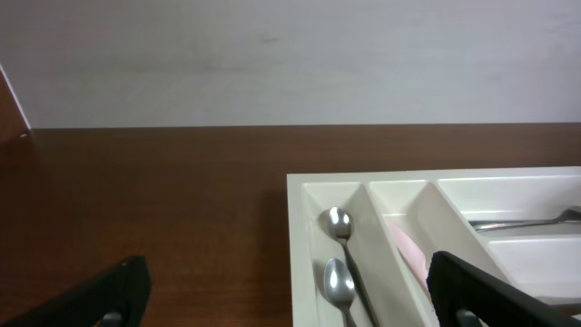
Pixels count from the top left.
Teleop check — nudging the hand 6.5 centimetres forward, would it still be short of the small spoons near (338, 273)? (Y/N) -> Y
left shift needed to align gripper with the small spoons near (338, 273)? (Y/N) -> N
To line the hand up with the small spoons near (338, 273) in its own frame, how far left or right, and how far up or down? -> right: 4.3 centimetres and down: 13.7 centimetres
